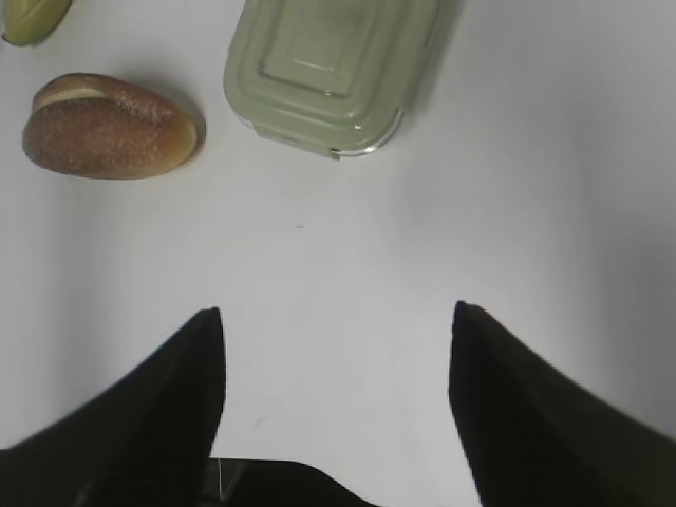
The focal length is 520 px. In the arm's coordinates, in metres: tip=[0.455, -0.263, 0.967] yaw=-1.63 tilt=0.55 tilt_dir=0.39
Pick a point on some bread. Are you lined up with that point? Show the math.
Bread: at (107, 127)
Where the gripper would land: (413, 297)
Gap right in the image: about -0.168 m
Gap up in the image: about 0.099 m
Image right, in the arm's axes = (cos(yaw), sin(yaw)) = (cos(-1.63), sin(-1.63)) = (-0.059, -0.998)
Image up, in the arm's axes = (-sin(yaw), cos(yaw)) = (0.998, -0.059)
Move = gap right * image right + gap up * image up = -0.168 * (-0.059, -0.998) + 0.099 * (0.998, -0.059) = (0.109, 0.162) m
Target = tip + move = (0.455, -0.263) + (0.109, 0.162) = (0.564, -0.101) m
Length of the move = sqrt(0.109^2 + 0.162^2) = 0.195 m
Lined up (within 0.02 m)? 0.195 >= 0.02, so no
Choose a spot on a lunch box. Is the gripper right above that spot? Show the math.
Lunch box: at (329, 69)
Where the gripper would land: (413, 297)
Gap right in the image: about -0.034 m
Gap up in the image: about 0.116 m
Image right, in the arm's axes = (cos(yaw), sin(yaw)) = (cos(-1.63), sin(-1.63)) = (-0.059, -0.998)
Image up, in the arm's axes = (-sin(yaw), cos(yaw)) = (0.998, -0.059)
Move = gap right * image right + gap up * image up = -0.034 * (-0.059, -0.998) + 0.116 * (0.998, -0.059) = (0.118, 0.027) m
Target = tip + move = (0.455, -0.263) + (0.118, 0.027) = (0.573, -0.236) m
Length of the move = sqrt(0.118^2 + 0.027^2) = 0.121 m
Lined up (within 0.02 m)? 0.121 >= 0.02, so no
